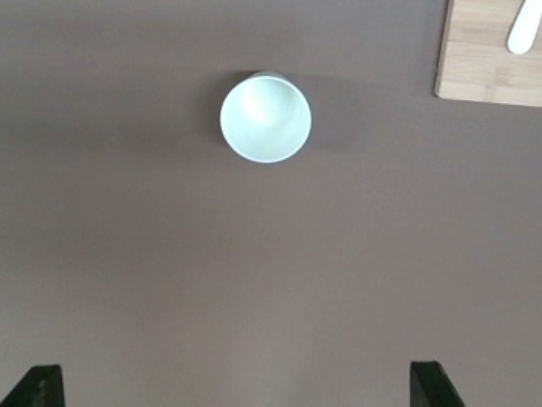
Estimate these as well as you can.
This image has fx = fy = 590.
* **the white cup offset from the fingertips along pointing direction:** 39.3 cm.
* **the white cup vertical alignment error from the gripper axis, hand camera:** 5.3 cm up.
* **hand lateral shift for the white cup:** 0.6 cm to the right.
